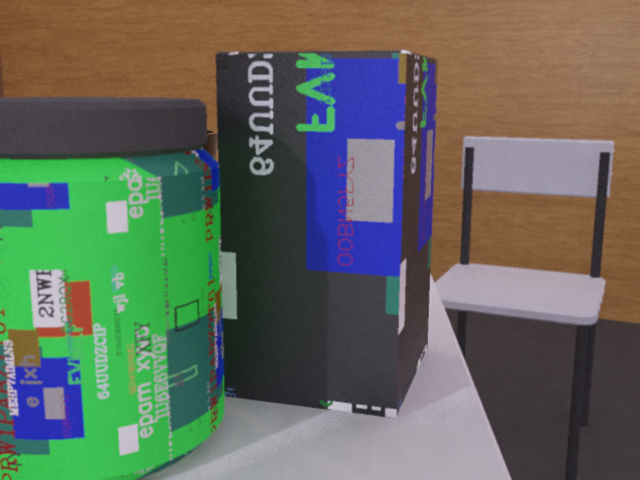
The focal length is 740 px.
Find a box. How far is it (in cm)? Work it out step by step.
Location: (325, 225)
Edge pixels: (327, 51), (327, 409)
Size in the image = 409 − 51 = 358 px
Actual size ≈ 12.4 cm
Depth = focal length × actual size ÷ size in the image = 740 × 12.4 ÷ 358 = 25.6 cm
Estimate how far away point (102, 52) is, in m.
4.072
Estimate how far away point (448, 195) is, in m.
3.438
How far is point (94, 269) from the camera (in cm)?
19.4
